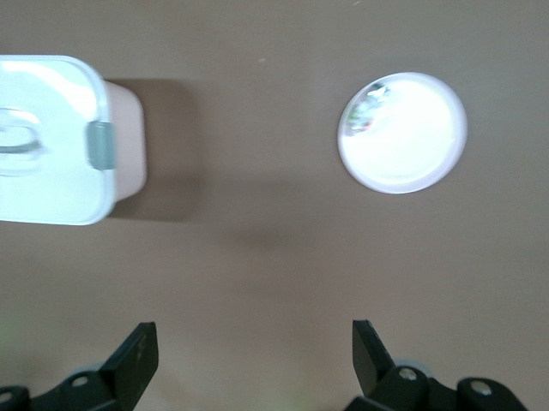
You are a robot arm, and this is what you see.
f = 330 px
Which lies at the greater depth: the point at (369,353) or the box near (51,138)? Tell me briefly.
The box near (51,138) is the more distant one.
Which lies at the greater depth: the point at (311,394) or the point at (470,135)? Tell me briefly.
The point at (311,394) is the more distant one.
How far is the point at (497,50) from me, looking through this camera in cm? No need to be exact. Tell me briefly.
Its depth is about 48 centimeters.
